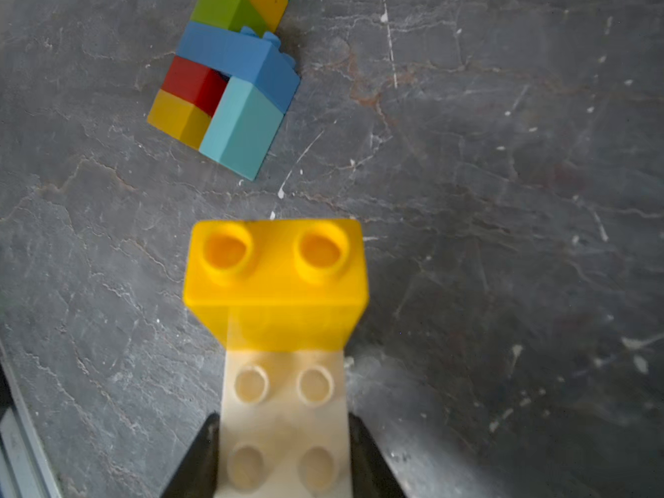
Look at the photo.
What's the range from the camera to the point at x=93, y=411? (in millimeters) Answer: about 208 millimeters
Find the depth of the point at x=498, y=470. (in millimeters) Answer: about 129 millimeters
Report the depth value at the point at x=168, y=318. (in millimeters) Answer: about 193 millimeters
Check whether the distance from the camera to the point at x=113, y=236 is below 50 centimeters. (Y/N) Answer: Y
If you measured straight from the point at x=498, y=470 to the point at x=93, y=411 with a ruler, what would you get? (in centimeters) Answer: about 23.3 centimeters
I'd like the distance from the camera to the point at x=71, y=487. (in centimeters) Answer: about 20.7 centimeters
